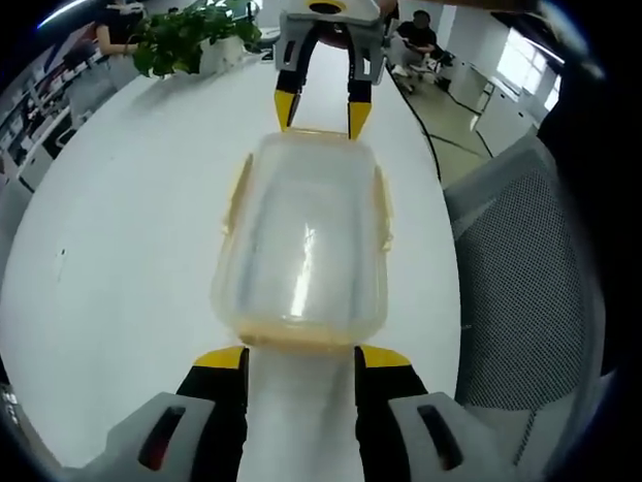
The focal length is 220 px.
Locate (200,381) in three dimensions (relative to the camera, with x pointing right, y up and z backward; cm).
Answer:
(-4.7, -5.5, -6.3)

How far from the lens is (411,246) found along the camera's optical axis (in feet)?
0.756

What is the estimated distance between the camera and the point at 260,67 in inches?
18.06

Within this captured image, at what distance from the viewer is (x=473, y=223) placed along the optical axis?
24.9 centimetres

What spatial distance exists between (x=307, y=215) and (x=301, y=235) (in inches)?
0.90

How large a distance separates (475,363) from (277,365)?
22.8 centimetres

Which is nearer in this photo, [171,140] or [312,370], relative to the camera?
[312,370]

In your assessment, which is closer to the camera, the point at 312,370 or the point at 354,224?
the point at 312,370

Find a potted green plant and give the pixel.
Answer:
[189,36]

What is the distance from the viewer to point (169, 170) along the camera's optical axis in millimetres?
254

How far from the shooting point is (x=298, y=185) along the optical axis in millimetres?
225

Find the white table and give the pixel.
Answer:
(121, 232)

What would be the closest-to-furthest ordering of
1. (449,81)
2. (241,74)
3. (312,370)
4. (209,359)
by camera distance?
1. (209,359)
2. (312,370)
3. (241,74)
4. (449,81)

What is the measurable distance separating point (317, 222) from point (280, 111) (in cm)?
12.1

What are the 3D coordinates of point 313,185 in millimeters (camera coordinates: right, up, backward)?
(-8, 59, -228)

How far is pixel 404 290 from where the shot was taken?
0.206m

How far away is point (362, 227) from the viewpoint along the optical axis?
213 mm

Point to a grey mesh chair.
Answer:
[524,274]

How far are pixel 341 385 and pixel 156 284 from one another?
0.687 feet

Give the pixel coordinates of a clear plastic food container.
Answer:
(302, 243)

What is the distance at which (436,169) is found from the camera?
300 mm
